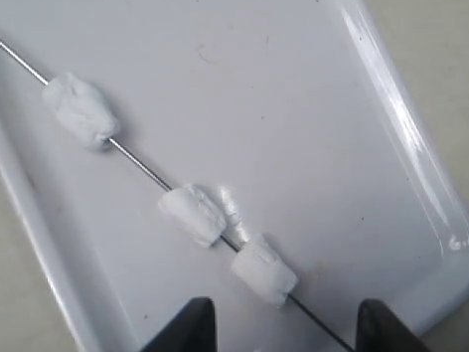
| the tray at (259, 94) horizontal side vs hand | left |
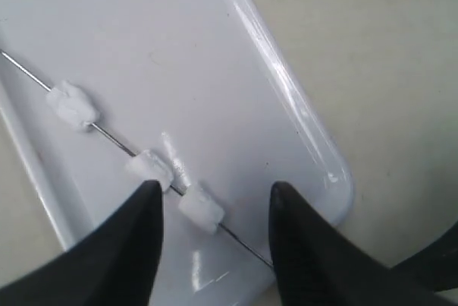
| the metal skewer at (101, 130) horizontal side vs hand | left |
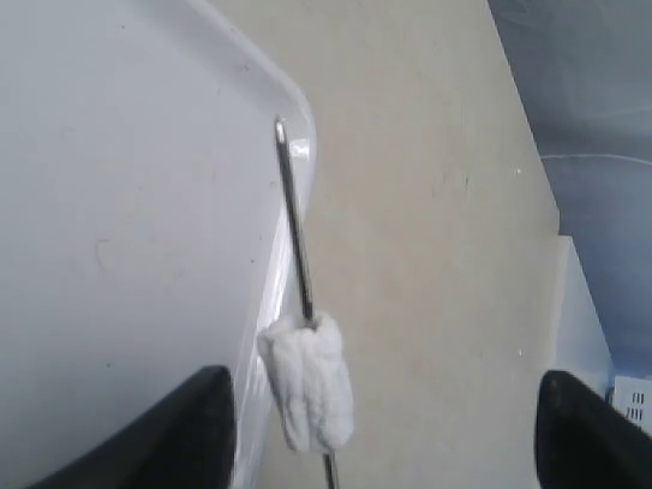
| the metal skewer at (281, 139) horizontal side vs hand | left |
